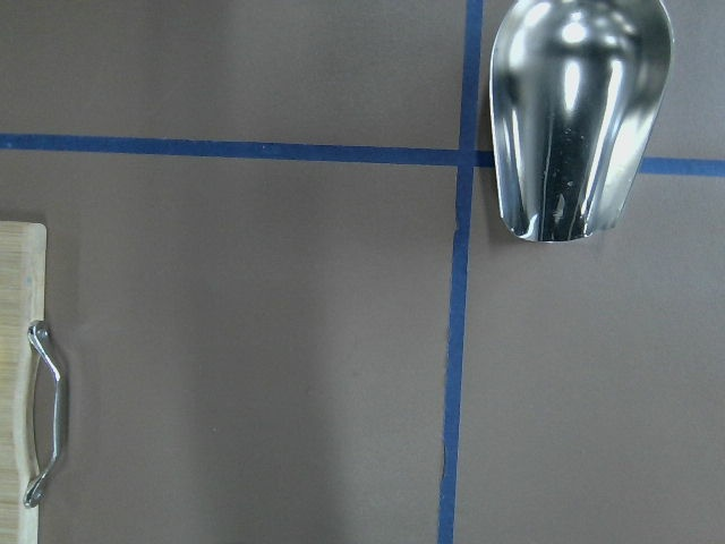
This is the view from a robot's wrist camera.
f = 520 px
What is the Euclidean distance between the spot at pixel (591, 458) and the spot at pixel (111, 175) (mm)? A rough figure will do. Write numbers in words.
three hundred fifty-four millimetres
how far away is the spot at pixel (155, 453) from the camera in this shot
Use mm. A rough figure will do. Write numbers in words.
three hundred forty millimetres
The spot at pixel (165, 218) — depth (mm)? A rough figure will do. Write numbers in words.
three hundred thirty-two millimetres
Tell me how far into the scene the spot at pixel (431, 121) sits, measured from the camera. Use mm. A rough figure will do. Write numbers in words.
three hundred twenty-five millimetres
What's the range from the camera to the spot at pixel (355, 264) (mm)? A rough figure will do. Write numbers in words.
three hundred thirty-one millimetres
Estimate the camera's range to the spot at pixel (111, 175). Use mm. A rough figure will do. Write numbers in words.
three hundred thirty-one millimetres
